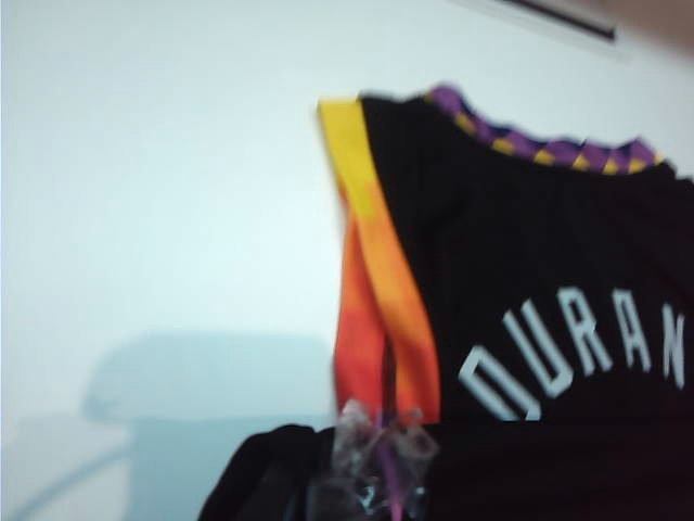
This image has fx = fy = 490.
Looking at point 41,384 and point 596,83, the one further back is point 596,83.
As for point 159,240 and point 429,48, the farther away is point 429,48.
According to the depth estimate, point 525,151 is 12 inches from the camera.
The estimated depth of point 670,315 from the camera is 11 inches.
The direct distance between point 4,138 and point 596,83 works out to 14 inches.
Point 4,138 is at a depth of 7 inches.
